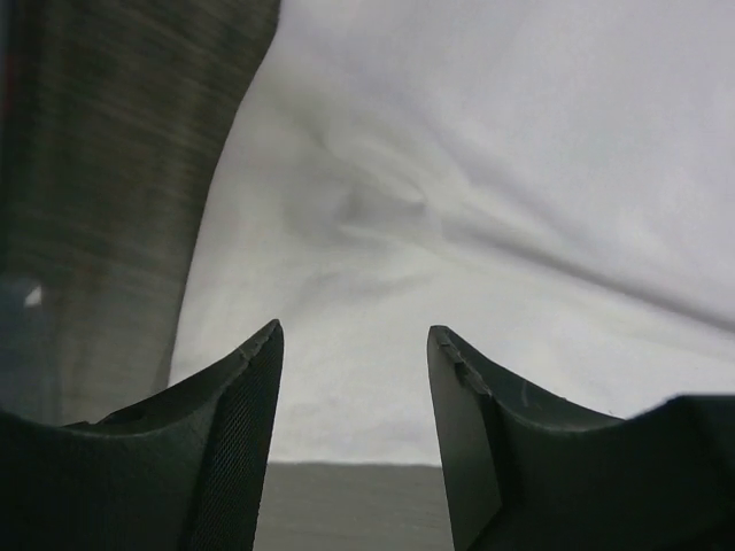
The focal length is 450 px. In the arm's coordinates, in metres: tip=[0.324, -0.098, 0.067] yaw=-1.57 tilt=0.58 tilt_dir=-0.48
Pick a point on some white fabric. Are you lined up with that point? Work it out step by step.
White fabric: at (501, 171)
Where the gripper would land: (325, 279)
Error right in the image ≈ 0.078 m
Error up in the image ≈ 0.043 m
Image right, in the arm's axes = (cos(yaw), sin(yaw)) = (cos(-1.57), sin(-1.57)) = (0.001, -1.000)
Image up, in the arm's axes = (-sin(yaw), cos(yaw)) = (1.000, 0.001)
Move = error right × image right + error up × image up = 0.078 × (0.001, -1.000) + 0.043 × (1.000, 0.001) = (0.043, -0.078) m
New position = tip + move = (0.324, -0.098) + (0.043, -0.078) = (0.367, -0.176) m
Distance to move = √(0.043² + (-0.078)²) = 0.089 m
Lined up (within 0.02 m)? 0.089 ≥ 0.02, so no
